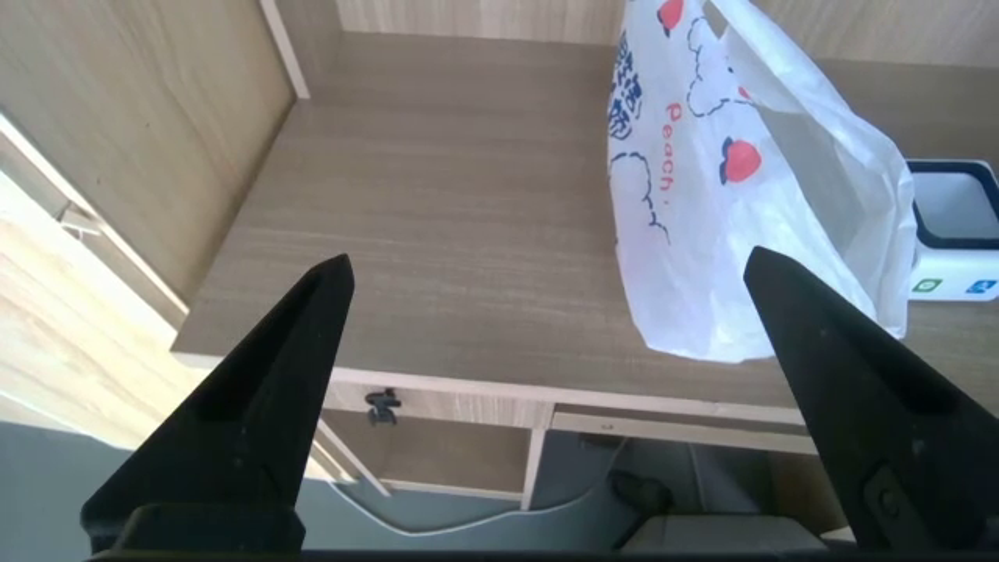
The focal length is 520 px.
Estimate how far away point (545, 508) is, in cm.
102.8
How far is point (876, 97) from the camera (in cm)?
61.5
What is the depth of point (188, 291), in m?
0.477
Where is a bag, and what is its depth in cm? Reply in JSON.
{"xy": [734, 203], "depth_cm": 33.4}
